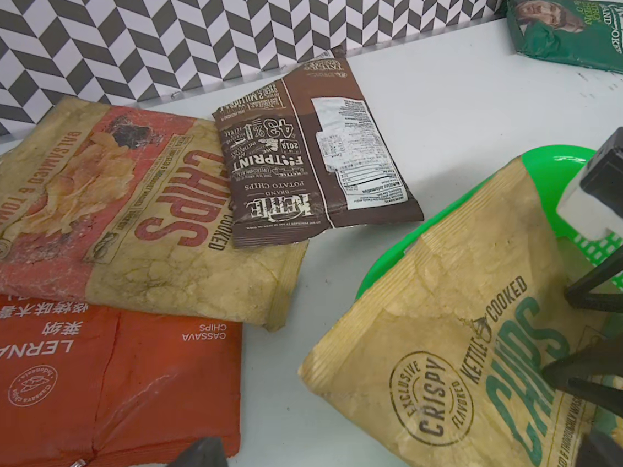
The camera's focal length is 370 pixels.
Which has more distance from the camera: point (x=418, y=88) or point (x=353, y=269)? point (x=418, y=88)
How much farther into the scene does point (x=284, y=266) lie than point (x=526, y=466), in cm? 12.4 cm
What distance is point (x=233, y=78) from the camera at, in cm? 48.7 cm
